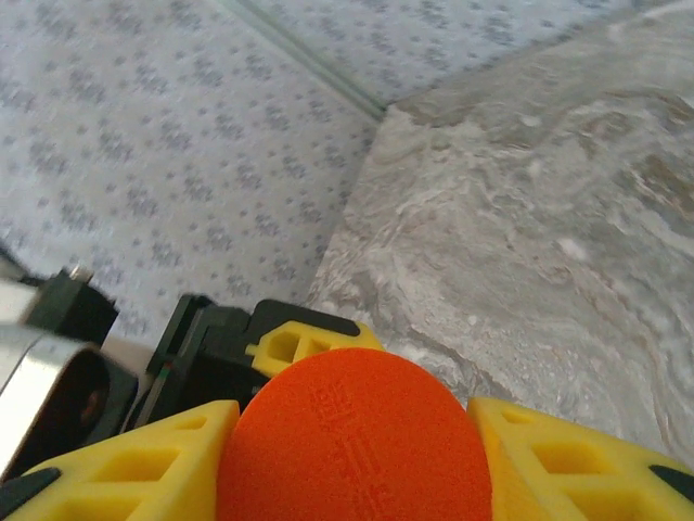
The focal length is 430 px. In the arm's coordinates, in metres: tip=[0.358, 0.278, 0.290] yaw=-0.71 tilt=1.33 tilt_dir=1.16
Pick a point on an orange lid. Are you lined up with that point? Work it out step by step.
Orange lid: at (352, 435)
Spot straight below the gripper: (353, 421)
Offset right in the image: about 0.012 m
Offset up in the image: about -0.009 m
Image right, in the arm's axes = (cos(yaw), sin(yaw)) = (cos(-0.71), sin(-0.71)) = (0.758, -0.652)
Image up, in the arm's axes = (-sin(yaw), cos(yaw)) = (0.652, 0.758)
Move = offset right * image right + offset up * image up = 0.012 * (0.758, -0.652) + (-0.009) * (0.652, 0.758) = (0.003, -0.015) m
Target = tip + move = (0.358, 0.278) + (0.003, -0.015) = (0.361, 0.263) m
Distance to move = sqrt(0.003^2 + (-0.015)^2) = 0.015 m
Lined up (within 0.02 m)? 0.015 < 0.02, so yes
